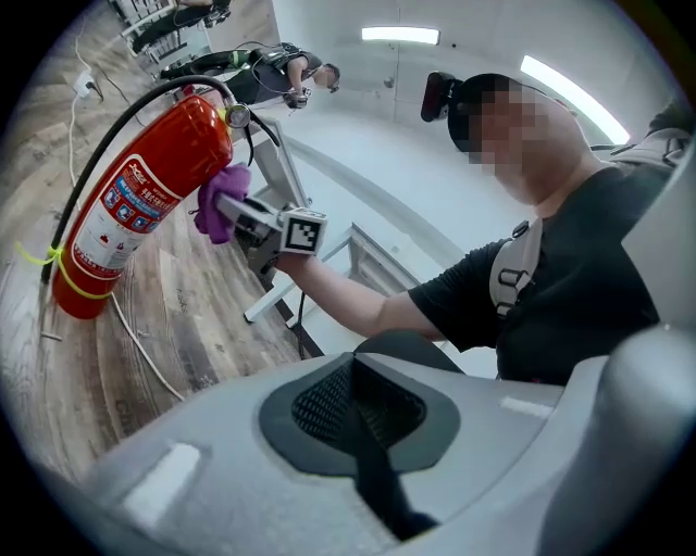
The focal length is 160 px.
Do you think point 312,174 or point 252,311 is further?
point 312,174

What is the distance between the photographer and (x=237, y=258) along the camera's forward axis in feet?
3.98

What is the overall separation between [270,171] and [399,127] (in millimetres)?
2360

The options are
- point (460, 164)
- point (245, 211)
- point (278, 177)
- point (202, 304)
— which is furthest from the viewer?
point (460, 164)

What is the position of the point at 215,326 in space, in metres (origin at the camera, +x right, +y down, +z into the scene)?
(-0.475, 0.184, 0.475)

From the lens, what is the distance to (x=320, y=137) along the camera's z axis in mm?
2068

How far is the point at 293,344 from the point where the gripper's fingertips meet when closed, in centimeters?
105.4

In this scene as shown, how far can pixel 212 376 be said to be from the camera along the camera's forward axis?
1.041 feet

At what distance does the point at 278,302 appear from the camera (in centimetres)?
129.9

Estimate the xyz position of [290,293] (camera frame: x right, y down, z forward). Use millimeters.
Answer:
(-498, 163, 1331)

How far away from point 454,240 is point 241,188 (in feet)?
5.16

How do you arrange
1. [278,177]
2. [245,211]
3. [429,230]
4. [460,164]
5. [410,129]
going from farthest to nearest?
[410,129] → [460,164] → [429,230] → [278,177] → [245,211]

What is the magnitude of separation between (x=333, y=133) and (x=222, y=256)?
247.1 cm

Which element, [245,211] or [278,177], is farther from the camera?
[278,177]

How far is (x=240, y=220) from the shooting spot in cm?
22.9

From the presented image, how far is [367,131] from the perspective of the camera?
207.9 cm

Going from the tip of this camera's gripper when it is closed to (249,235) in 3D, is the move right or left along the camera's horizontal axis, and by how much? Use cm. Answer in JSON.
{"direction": "left", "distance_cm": 18.8}

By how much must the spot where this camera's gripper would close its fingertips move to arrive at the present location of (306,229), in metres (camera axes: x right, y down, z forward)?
(-0.079, -0.125, 0.145)

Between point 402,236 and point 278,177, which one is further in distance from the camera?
point 402,236

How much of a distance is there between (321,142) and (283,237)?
2.56 m

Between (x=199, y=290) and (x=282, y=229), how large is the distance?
1.852 ft

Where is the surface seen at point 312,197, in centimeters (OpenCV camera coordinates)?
(-42.8, -87.9, 174.5)

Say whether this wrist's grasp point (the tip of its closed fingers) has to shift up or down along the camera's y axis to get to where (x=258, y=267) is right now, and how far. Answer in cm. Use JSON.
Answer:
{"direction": "up", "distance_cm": 6.6}

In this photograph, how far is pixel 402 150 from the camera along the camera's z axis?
6.079 ft

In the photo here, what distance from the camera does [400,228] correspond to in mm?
1510

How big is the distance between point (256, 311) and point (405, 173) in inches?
77.04

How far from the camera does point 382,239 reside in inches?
58.11
